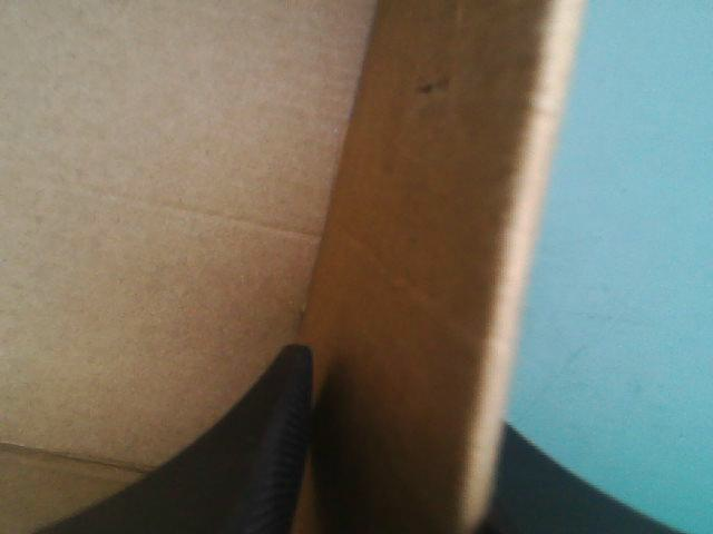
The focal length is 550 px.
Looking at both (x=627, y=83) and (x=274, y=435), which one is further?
(x=627, y=83)

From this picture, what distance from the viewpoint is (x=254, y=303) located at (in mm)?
162

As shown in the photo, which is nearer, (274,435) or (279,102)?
(274,435)

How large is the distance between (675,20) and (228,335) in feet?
0.513

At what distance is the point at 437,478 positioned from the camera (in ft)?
0.217

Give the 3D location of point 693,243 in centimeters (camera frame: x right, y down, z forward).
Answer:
(10.0, 0.1, 16.4)

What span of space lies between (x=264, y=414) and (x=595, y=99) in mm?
128

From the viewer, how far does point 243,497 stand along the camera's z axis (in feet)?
0.215

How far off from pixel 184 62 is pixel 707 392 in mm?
182

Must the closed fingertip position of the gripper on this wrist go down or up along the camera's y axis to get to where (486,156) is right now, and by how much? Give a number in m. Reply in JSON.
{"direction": "up", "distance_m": 0.043}

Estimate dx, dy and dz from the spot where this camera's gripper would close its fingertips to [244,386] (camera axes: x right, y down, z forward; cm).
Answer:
(-3.4, 1.1, 4.3)

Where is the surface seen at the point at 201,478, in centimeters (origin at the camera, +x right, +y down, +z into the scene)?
(-1.9, 3.0, 7.0)

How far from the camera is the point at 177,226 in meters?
0.159

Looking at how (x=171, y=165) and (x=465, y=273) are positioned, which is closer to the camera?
(x=465, y=273)

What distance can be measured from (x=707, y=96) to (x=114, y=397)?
0.637 ft

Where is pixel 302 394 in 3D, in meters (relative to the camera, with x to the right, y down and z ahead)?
(-0.010, 0.029, 0.104)

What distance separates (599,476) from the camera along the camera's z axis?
0.172 meters

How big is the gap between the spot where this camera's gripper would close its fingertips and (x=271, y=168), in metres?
0.069

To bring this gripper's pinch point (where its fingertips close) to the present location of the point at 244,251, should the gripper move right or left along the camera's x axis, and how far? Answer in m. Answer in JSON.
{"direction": "left", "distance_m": 0.034}

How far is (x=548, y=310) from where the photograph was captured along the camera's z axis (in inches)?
6.52

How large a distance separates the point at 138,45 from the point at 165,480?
0.123 meters

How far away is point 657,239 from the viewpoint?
16.3 cm

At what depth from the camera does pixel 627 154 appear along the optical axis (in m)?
0.160

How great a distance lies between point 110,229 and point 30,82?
0.045m

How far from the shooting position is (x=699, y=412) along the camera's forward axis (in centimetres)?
17.0
